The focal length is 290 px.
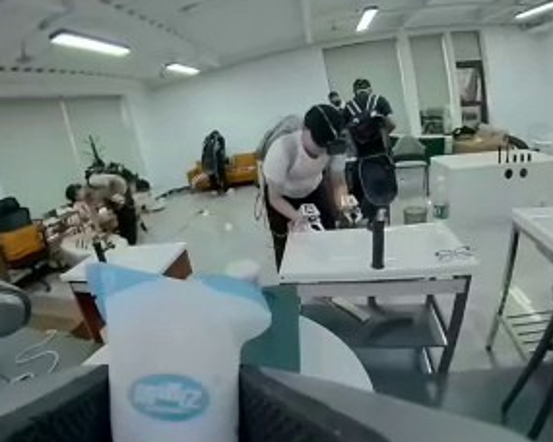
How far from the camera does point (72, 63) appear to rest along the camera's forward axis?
3.472 metres

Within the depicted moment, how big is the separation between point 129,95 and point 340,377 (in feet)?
20.232

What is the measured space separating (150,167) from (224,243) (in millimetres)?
3470

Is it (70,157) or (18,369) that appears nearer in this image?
(18,369)

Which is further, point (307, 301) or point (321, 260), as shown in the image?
point (307, 301)

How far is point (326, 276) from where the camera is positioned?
1.116 metres

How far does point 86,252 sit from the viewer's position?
292.9 cm

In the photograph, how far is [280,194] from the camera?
178.6cm

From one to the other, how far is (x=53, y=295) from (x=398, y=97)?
22.383 ft

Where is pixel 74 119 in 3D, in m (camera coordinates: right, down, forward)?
(-3.373, -1.837, 4.133)

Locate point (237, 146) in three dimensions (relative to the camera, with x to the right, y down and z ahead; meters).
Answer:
(-0.752, -1.542, 6.008)

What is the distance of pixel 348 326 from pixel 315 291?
0.355 meters

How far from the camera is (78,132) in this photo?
4229mm

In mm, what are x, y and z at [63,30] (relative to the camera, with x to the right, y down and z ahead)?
(-1835, -1840, 1961)

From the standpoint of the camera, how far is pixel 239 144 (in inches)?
235.78

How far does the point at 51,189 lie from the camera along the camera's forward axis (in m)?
3.629

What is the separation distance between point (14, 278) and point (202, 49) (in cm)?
492.5

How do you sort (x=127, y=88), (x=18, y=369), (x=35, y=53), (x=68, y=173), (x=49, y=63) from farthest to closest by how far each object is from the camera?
(x=127, y=88) → (x=68, y=173) → (x=49, y=63) → (x=35, y=53) → (x=18, y=369)

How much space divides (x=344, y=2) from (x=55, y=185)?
5.359 m

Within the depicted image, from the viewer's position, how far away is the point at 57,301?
2.279 metres

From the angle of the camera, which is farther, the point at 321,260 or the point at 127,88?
the point at 127,88

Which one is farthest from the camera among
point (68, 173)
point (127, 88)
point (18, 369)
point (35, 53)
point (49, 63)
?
point (127, 88)

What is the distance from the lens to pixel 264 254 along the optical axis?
313.8cm
